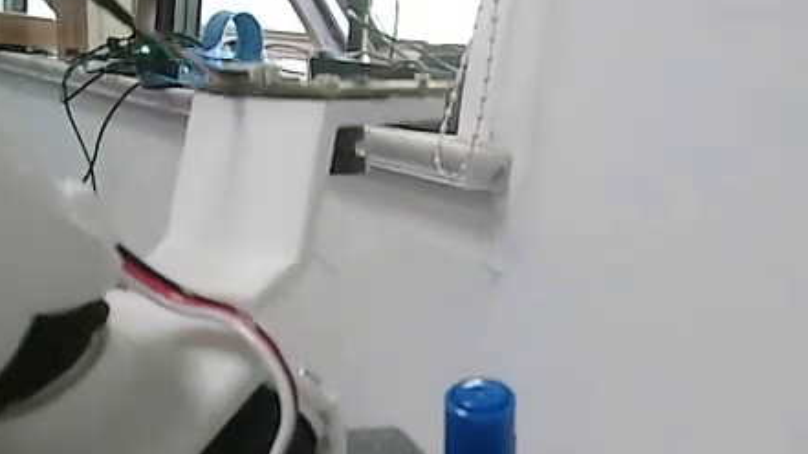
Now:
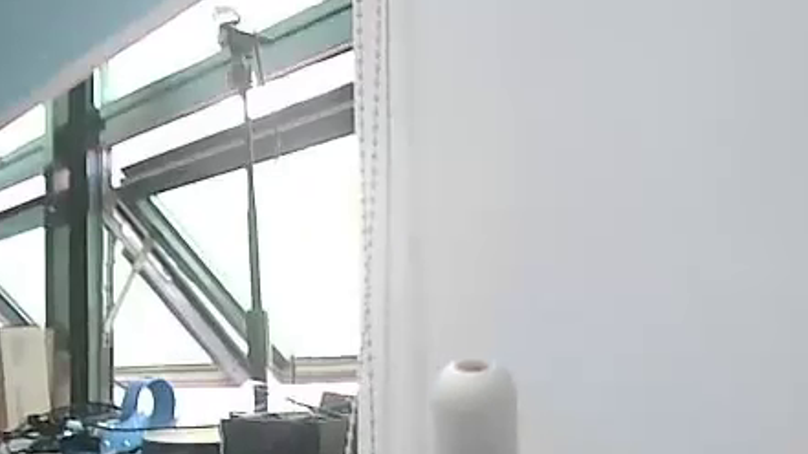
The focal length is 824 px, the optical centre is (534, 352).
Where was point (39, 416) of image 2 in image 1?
[120, 40]
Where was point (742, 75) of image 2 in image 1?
out of view
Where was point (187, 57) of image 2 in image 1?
out of view
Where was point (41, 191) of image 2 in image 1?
out of view
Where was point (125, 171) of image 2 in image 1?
out of view
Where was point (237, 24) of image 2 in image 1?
out of view
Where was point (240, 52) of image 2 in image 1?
out of view
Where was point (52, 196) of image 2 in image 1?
out of view
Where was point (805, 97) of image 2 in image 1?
out of view
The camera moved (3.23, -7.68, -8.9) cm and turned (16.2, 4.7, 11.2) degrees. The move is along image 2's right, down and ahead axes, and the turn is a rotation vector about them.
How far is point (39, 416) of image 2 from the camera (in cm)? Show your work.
In image 1: (120, 40)
Lens distortion: small
With the camera's turn undone = (120, 40) rotated by (-16.2, -4.7, -11.2) degrees = (25, 367)
Disparity in y = 367 - 416 = -49 px
Pixels from centre = 367 - 352 = 15 px
Depth = (focal length · move down - pixels from centre · move ahead) / disparity = (824 · (-7.68) - 15 · (-8.9)) / (-49) = (-6328.32 - (-133.5)) / (-49) = -6194.82 / (-49) = 126.4 cm
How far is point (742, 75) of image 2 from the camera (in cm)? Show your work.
In image 1: out of view, so can't triangulate
Depth ≈ 52.3 cm
